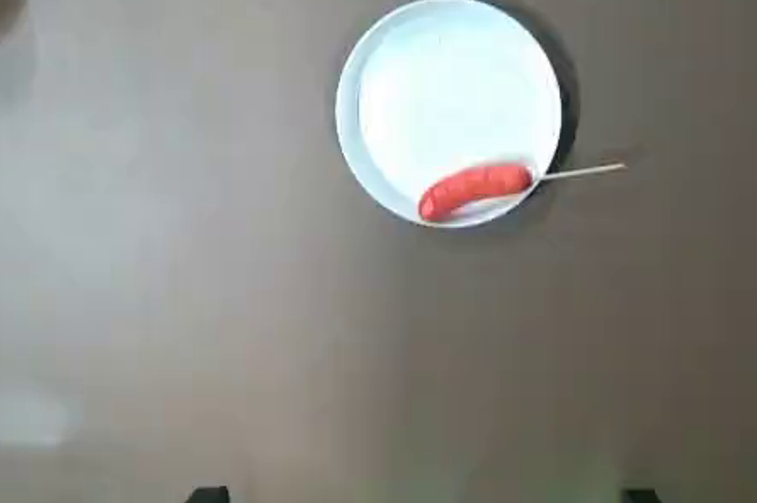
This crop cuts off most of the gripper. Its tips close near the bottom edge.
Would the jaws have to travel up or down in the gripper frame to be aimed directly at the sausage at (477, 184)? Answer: up
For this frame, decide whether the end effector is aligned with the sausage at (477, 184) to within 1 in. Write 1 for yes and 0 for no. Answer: 0
